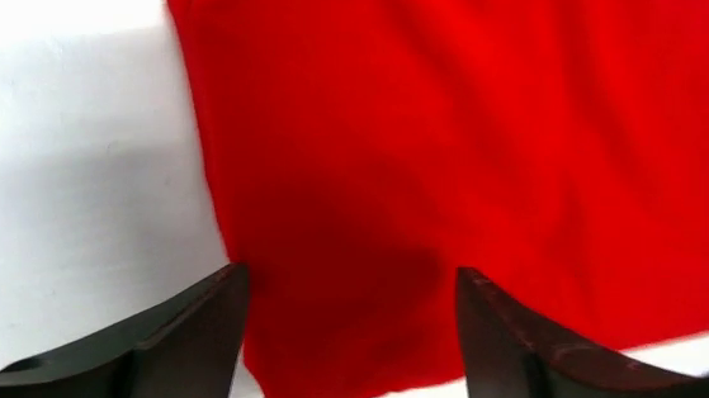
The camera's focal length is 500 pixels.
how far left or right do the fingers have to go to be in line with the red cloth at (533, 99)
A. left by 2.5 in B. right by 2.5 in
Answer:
B.
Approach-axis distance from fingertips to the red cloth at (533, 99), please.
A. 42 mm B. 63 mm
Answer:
B.
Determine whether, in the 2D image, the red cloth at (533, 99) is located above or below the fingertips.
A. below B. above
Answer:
B.
